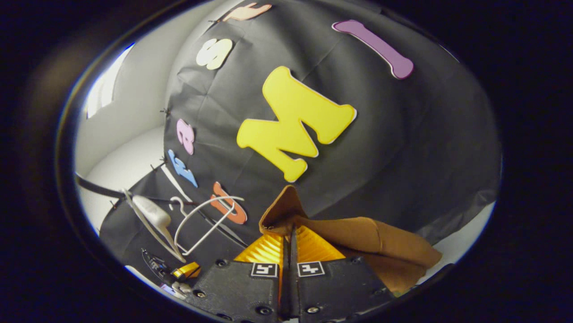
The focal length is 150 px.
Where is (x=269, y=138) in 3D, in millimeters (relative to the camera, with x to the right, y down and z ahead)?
(-59, -99, 465)

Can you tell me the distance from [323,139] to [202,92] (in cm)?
62.3

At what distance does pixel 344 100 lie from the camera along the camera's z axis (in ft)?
1.102

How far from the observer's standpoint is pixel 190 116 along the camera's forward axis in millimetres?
620

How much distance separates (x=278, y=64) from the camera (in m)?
0.350

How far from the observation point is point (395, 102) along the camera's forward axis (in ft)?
0.906

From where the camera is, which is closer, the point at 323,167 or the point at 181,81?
the point at 323,167

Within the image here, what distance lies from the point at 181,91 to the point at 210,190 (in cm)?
73.2

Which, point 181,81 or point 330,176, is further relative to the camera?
point 181,81

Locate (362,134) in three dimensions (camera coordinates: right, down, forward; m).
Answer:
(0.210, -0.095, 0.356)

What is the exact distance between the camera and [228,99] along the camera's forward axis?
1.579ft

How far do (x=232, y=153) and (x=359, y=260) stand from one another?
1.942ft

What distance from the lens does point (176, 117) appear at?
676 mm

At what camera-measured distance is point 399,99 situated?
10.49 inches

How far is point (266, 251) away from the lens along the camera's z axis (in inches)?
3.54

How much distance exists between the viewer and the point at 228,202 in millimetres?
755

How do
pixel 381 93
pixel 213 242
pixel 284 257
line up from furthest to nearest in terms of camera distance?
pixel 213 242, pixel 381 93, pixel 284 257

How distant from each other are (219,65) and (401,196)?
3.037 feet

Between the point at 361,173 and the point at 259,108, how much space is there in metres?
0.404

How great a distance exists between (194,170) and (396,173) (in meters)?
1.022

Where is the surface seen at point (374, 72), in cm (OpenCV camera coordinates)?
(23.6, -28.3, 25.8)

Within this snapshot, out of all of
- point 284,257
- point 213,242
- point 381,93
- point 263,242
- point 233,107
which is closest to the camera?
point 284,257
